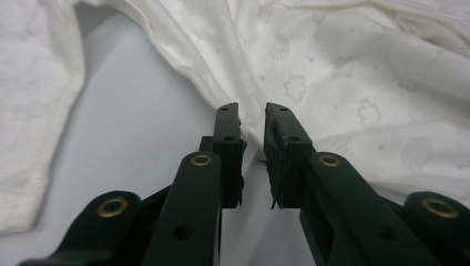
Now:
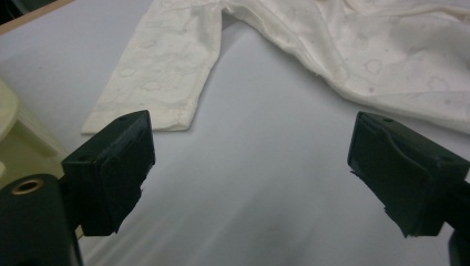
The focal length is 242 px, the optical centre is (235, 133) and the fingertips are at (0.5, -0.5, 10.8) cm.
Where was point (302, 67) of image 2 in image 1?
[200, 97]
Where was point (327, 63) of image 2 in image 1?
[236, 89]
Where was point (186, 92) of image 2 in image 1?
[31, 155]
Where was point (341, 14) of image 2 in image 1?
[255, 5]
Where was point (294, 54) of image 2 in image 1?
[189, 79]
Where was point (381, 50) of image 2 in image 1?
[305, 60]
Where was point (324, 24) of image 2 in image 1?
[231, 25]
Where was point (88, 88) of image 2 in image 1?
out of view
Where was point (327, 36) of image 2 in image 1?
[235, 45]
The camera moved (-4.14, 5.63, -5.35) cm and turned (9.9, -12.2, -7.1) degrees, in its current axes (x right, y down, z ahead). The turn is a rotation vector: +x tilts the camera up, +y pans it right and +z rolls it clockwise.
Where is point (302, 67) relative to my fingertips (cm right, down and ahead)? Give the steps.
Same point in image 1: (200, 97)
Lens distortion: small
Without the rotation = (200, 97) rotated by (-9.9, 12.2, 7.1) degrees = (254, 138)
Shift in y = 138 - 67 = 71 px
Pixels from centre = 138 - 133 = 5 px
Depth = (focal length * move down - pixels from centre * move ahead) / shift = (242 * 5.63 - 5 * (-5.35)) / 71 = (1362.46 - (-26.75)) / 71 = 1389.21 / 71 = 19.6 cm
Right of the camera = (x - centre x) * depth / focal length = (302 - 235) * 19.6 / 242 = 5.4 cm
Down from the camera = (y - centre y) * depth / focal length = (67 - 133) * 19.6 / 242 = -5.3 cm
From the fingertips = (right, down, depth) - fingertips = (5.4, -5.3, 19.6) - (0.5, -0.5, 10.8) = (4.9, -4.8, 8.8) cm
If I closed now, would that point be between the fingertips? no
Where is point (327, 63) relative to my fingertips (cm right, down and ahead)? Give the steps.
Same point in image 1: (236, 89)
Lens distortion: small
Without the rotation = (236, 89) rotated by (-9.9, 12.2, 7.1) degrees = (291, 134)
Shift in y = 134 - 63 = 71 px
Pixels from centre = 134 - 133 = 1 px
Depth = (focal length * move down - pixels from centre * move ahead) / shift = (242 * 5.63 - 1 * (-5.35)) / 71 = (1362.46 - (-5.35)) / 71 = 1367.81 / 71 = 19.3 cm
Right of the camera = (x - centre x) * depth / focal length = (327 - 235) * 19.3 / 242 = 7.3 cm
Down from the camera = (y - centre y) * depth / focal length = (63 - 133) * 19.3 / 242 = -5.6 cm
From the fingertips = (right, down, depth) - fingertips = (7.3, -5.6, 19.3) - (0.5, -0.5, 10.8) = (6.8, -5.1, 8.5) cm
If I closed now, would that point be between the fingertips? no
